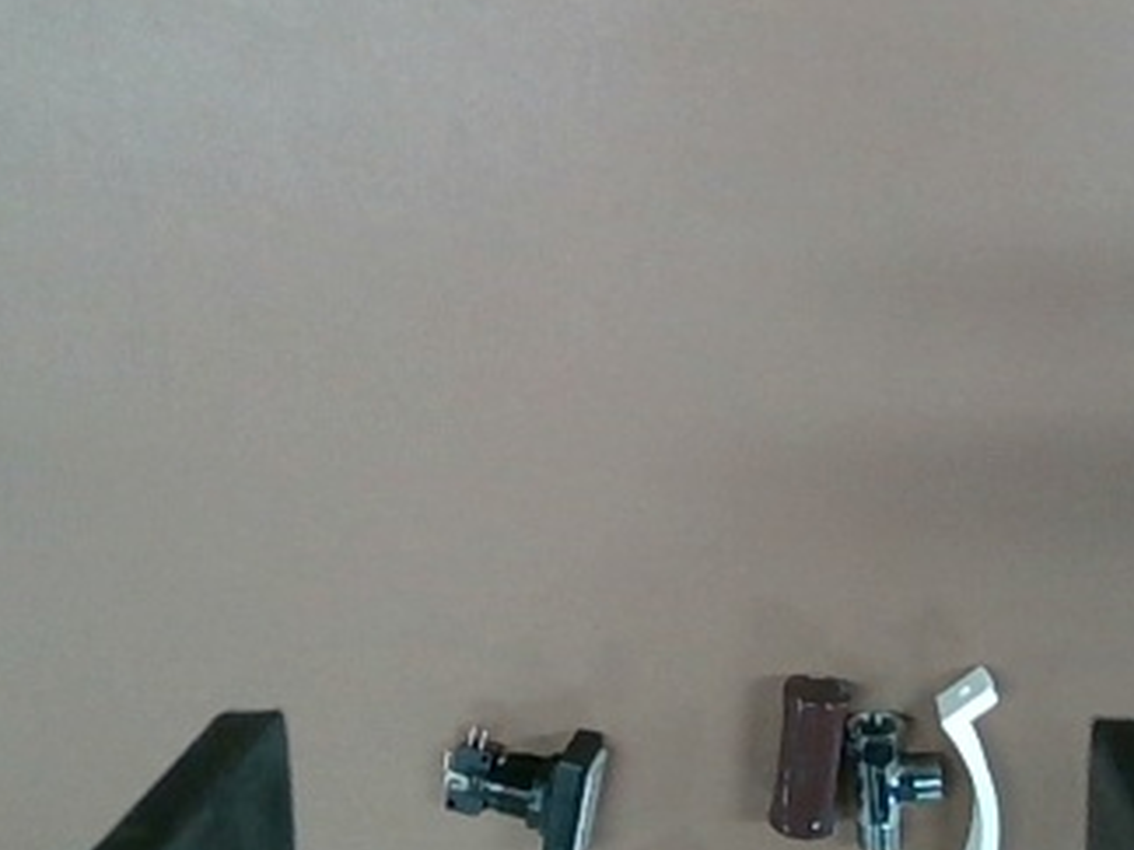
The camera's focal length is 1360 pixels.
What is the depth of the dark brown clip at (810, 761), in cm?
55.8
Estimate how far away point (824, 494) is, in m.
0.573
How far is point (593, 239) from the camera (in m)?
0.556
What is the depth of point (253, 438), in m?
0.557
